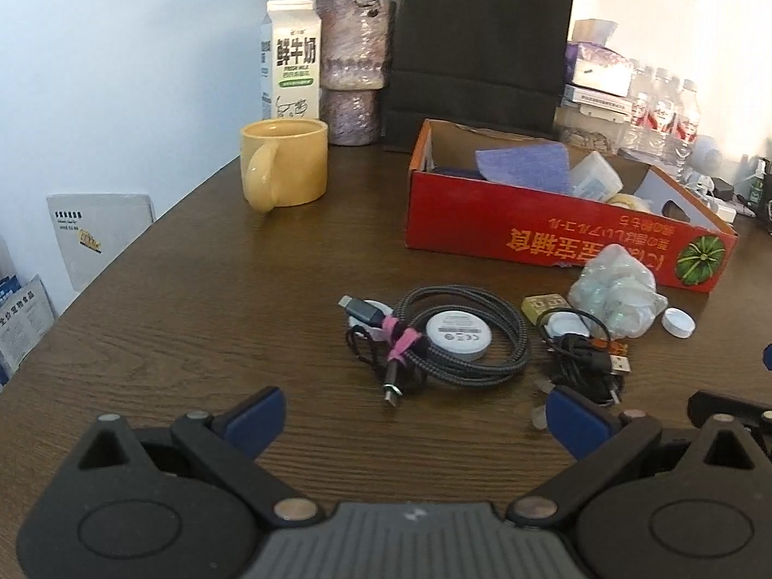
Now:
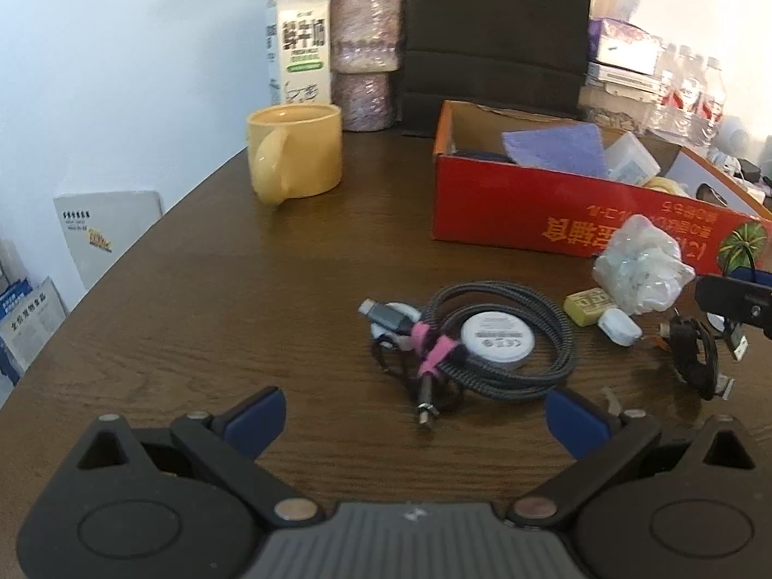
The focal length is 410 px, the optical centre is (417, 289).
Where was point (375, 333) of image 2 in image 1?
[350, 324]
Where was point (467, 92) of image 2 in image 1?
[447, 111]
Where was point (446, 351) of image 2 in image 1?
[411, 341]
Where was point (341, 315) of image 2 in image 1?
[322, 311]
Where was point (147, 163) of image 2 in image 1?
[140, 168]
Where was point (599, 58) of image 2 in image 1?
[575, 81]
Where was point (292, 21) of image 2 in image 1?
[285, 38]
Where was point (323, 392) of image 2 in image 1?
[303, 375]
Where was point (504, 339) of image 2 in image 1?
[464, 334]
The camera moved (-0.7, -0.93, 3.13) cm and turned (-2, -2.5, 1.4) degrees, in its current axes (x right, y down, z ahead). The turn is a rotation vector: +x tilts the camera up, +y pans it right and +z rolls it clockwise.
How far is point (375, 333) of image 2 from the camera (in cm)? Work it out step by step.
In image 1: (350, 324)
Lens distortion: small
Without the rotation = (350, 324) rotated by (2, 2.5, -1.4) degrees = (369, 311)
Shift in y = 311 − 333 = -22 px
Pixels from centre = 311 − 289 = 22 px
Depth = (focal length × move down − pixels from centre × move ahead) ÷ shift = (410 × (-0.93) − 22 × 3.13) ÷ (-22) = (-381.3 − 68.86) ÷ (-22) = -450.16 ÷ (-22) = 20.5 cm
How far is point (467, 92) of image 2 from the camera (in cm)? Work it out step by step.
In image 1: (447, 111)
Lens distortion: too large to triangulate
Estimated depth ≈ 53.6 cm
